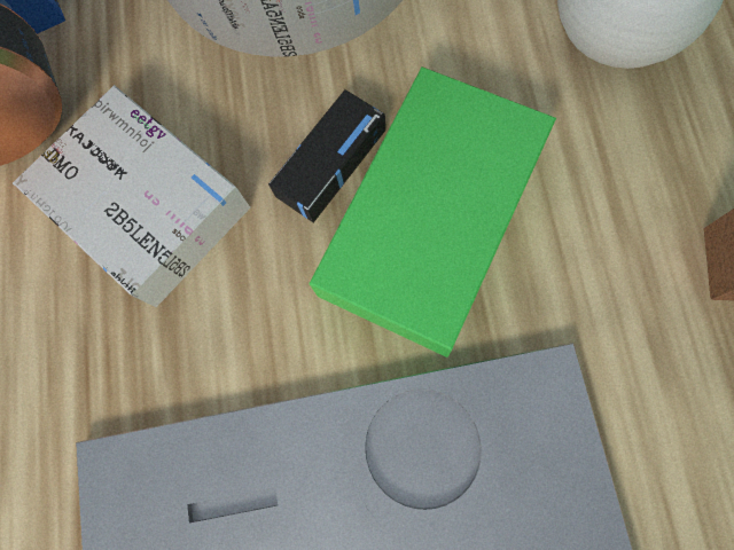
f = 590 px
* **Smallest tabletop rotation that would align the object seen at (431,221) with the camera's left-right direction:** 64 deg
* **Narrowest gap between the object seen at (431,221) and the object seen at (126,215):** 4.8cm
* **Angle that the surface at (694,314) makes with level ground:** 0 deg
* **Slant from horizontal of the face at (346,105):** 0 deg
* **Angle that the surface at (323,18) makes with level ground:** 82 deg
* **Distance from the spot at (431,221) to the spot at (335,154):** 5.5cm
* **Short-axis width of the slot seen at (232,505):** 0.7cm
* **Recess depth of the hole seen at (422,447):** 0.5cm
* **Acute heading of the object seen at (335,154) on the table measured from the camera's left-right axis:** 54 deg
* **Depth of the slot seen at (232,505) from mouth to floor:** 0.4cm
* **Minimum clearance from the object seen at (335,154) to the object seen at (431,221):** 0.7cm
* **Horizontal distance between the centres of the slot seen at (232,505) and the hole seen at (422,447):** 7.9cm
